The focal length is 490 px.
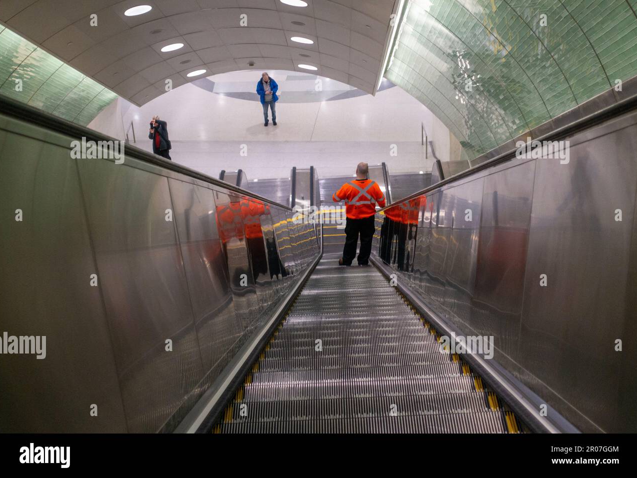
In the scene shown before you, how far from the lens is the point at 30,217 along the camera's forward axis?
1407mm

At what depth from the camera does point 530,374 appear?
2.46 metres

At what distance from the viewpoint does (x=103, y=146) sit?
1833mm

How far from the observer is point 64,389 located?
1.46 m

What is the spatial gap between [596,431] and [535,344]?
0.59 meters

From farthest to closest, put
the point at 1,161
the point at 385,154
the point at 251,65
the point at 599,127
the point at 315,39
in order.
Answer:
the point at 385,154 > the point at 251,65 > the point at 315,39 > the point at 599,127 > the point at 1,161

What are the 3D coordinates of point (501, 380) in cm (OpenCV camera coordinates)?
(97, 75, 261)

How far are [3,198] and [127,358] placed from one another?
30.1 inches

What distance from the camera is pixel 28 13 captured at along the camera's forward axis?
424 inches

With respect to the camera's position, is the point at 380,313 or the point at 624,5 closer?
the point at 380,313

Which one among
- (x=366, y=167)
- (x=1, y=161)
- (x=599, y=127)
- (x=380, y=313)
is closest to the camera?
(x=1, y=161)

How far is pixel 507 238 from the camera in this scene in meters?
2.92

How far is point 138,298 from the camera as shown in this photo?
200 cm

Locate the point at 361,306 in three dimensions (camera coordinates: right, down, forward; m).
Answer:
(0.46, 0.73, 5.34)

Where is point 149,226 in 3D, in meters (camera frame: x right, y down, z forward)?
(-0.76, -0.05, 2.21)

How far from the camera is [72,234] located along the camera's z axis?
1577mm

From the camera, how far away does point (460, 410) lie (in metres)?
2.55

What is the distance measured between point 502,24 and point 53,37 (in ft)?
34.5

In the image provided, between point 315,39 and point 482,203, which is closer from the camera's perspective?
point 482,203

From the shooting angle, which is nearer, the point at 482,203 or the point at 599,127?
the point at 599,127

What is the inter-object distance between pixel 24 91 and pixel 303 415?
14972 mm

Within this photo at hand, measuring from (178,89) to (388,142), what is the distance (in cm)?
1150

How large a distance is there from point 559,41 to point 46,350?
8.65m
